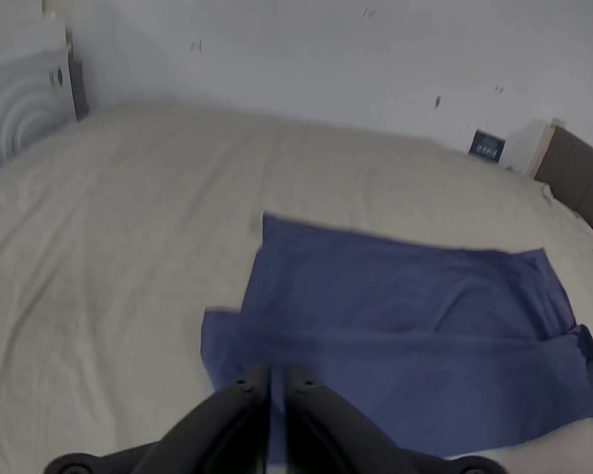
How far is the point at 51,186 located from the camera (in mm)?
431

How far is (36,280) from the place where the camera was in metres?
0.27

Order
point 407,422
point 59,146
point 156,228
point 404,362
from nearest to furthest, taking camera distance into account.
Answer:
point 407,422
point 404,362
point 156,228
point 59,146

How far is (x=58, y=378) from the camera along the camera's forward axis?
0.19 m

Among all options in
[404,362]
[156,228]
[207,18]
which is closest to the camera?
[404,362]

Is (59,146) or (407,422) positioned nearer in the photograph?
(407,422)

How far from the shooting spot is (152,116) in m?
0.83

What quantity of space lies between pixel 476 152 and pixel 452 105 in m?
0.25

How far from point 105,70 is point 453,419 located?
1581 mm

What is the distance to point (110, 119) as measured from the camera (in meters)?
0.79

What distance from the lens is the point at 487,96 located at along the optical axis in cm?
88.6

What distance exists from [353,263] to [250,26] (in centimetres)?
97.1

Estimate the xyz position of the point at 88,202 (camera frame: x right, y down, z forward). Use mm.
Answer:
(-379, -66, 407)

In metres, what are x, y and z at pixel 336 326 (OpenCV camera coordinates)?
(0.046, 0.101, 0.300)

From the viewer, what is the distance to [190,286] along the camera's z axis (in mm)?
315

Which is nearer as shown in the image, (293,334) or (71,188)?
(293,334)

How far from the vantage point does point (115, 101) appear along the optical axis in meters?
1.01

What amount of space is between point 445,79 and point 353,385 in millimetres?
1134

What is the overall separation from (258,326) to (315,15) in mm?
1039

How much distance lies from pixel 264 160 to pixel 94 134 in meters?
0.58

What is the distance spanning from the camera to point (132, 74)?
93.8 centimetres

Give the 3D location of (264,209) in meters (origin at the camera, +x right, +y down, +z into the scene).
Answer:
(-0.053, -0.045, 0.452)

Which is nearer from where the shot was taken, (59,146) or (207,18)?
(59,146)
